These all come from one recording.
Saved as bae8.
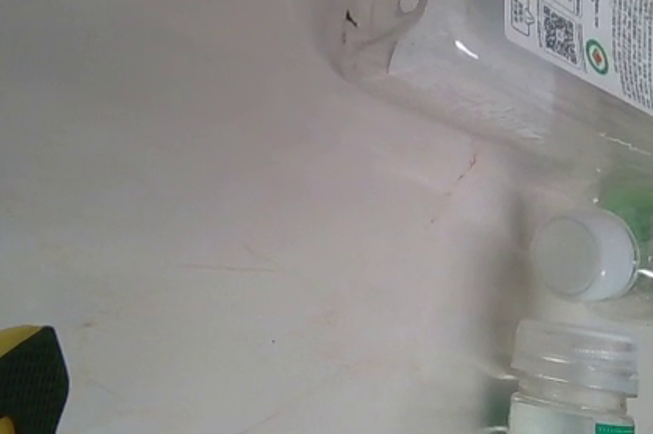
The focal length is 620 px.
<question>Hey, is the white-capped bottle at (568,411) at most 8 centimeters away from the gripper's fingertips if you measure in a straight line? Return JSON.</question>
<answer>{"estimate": false}</answer>
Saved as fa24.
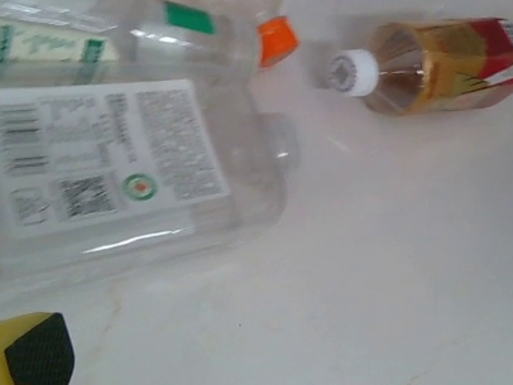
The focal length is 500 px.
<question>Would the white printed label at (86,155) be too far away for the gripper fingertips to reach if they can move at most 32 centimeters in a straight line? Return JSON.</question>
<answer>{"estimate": false}</answer>
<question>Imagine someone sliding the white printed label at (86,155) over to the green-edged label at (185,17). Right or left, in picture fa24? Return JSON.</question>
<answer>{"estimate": "right"}</answer>
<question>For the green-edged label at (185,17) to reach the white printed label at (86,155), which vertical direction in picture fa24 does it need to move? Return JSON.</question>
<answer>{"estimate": "down"}</answer>
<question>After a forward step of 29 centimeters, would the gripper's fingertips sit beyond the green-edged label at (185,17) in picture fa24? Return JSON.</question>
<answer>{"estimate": true}</answer>
